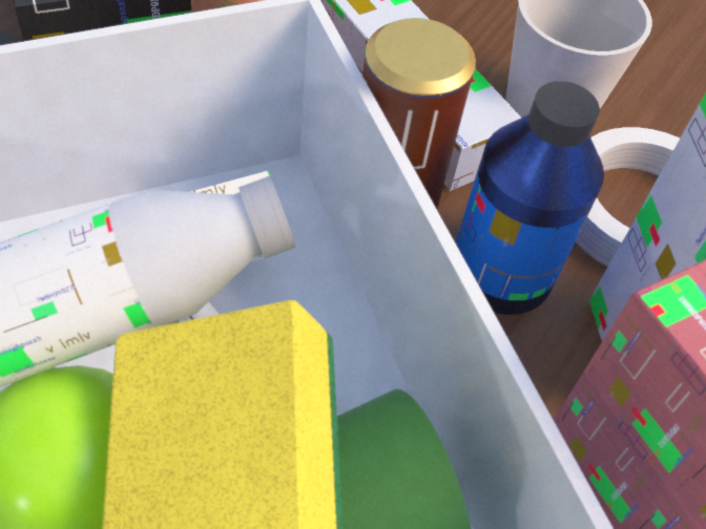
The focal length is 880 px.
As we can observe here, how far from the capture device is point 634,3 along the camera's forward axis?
0.534m

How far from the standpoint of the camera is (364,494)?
13.16 inches

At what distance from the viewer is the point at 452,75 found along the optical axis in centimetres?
40.8

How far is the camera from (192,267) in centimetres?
32.2

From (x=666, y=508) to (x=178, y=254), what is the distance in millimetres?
205

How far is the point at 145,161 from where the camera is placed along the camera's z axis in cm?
50.1

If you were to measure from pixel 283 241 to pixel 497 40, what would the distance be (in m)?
0.359

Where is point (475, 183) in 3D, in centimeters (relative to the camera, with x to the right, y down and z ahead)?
(6.3, -4.2, 45.2)

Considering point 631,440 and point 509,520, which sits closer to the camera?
point 631,440

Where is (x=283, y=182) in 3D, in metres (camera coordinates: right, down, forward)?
(-0.042, -0.050, 0.533)

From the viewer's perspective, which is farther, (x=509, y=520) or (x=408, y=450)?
(x=509, y=520)

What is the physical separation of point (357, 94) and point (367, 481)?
0.183 meters

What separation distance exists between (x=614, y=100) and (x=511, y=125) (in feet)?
0.679

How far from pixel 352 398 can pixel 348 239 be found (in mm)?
92

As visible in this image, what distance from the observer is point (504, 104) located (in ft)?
1.764

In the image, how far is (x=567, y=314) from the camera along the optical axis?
0.499 meters

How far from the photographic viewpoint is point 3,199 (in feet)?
1.587

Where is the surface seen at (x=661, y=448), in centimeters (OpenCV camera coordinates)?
(11.2, 6.7, 32.0)

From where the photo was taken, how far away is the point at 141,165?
1.648 feet

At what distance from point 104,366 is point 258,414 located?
7.45 inches
